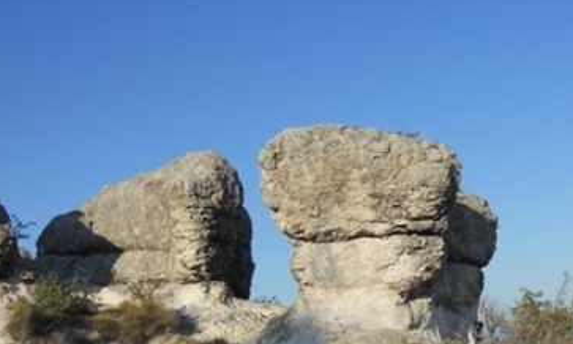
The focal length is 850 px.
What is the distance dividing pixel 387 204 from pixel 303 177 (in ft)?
5.40

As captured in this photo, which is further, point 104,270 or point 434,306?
point 104,270

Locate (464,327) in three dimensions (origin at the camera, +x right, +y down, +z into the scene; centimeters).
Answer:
(346, 302, 1614)

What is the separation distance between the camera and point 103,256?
19.3 metres

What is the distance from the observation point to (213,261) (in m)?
18.0

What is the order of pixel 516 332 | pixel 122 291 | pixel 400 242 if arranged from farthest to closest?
pixel 122 291, pixel 400 242, pixel 516 332

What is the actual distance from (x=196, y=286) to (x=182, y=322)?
4.35 ft

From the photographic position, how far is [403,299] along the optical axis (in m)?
14.4

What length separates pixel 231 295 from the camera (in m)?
18.4

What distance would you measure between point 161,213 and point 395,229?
627cm

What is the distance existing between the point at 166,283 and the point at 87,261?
242cm

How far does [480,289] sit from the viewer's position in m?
16.9

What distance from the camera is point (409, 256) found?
14389 mm

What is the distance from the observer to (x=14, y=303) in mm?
16196

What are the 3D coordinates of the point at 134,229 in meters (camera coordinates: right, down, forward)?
(-3.35, 1.29, 18.94)

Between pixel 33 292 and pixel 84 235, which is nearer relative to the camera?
pixel 33 292

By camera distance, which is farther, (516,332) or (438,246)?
(438,246)

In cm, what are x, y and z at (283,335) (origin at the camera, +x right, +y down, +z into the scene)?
(-5, 296, 1526)

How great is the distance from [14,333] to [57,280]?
1887 mm

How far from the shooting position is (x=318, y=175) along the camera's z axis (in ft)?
49.0

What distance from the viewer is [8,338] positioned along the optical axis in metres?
15.5

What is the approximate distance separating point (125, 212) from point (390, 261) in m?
7.26

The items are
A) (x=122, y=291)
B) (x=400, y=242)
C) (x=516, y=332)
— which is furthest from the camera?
(x=122, y=291)
